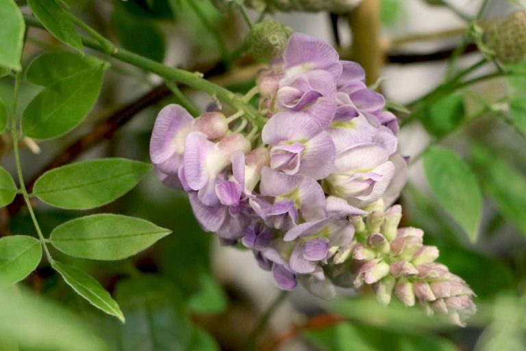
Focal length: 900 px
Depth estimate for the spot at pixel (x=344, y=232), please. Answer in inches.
10.2 inches
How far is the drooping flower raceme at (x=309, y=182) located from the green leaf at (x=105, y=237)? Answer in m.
0.061 metres
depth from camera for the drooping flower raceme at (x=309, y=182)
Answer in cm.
25.1 centimetres
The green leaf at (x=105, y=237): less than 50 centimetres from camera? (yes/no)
yes
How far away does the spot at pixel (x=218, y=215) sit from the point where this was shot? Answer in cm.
26.3 centimetres
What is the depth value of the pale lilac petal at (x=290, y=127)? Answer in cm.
25.2 centimetres
